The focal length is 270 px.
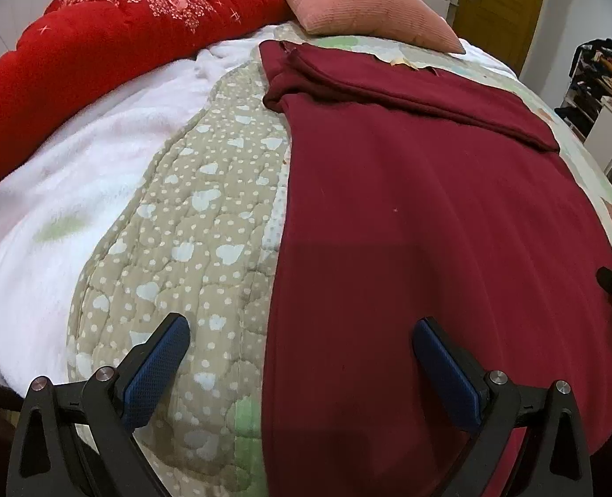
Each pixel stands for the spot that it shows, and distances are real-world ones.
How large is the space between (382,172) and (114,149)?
0.236 m

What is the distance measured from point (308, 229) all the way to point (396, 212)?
0.050 metres

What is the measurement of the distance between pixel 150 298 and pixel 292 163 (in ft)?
0.378

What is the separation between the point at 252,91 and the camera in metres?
0.248

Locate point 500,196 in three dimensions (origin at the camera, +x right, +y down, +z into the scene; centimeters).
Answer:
(15.0, -4.0, 16.8)

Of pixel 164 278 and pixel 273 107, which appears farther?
pixel 273 107

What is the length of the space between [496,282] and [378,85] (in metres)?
0.207

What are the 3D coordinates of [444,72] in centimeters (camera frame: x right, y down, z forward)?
(23.1, -29.1, 33.8)

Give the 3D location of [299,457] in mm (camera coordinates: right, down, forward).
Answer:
(-2, 78, 79)

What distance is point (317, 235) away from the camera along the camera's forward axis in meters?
0.136

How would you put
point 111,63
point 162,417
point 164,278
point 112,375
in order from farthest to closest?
point 111,63
point 164,278
point 162,417
point 112,375

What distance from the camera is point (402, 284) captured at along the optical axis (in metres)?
0.120

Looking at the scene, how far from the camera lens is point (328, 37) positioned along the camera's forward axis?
1.311ft

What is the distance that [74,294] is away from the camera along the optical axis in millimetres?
102

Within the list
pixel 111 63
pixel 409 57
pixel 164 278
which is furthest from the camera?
pixel 409 57

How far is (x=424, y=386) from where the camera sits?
0.094m

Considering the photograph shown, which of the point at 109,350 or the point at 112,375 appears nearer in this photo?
the point at 112,375

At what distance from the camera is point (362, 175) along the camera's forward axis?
160mm

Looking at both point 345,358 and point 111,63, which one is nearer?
point 345,358

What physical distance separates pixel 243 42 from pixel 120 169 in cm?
36.8

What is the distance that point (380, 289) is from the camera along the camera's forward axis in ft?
0.390

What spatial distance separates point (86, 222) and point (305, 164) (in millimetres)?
150

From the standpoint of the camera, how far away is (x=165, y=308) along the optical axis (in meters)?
0.113
